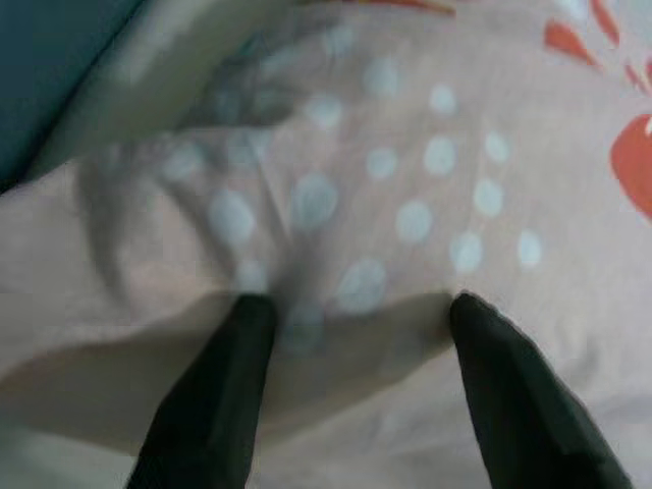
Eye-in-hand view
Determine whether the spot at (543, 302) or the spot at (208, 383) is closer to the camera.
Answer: The spot at (208, 383).
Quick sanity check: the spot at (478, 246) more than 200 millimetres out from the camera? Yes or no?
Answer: No.
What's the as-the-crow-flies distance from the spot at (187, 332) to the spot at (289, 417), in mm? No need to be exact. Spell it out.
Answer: Thirty-four millimetres.
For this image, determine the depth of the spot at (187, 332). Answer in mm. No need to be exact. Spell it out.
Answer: One hundred four millimetres.
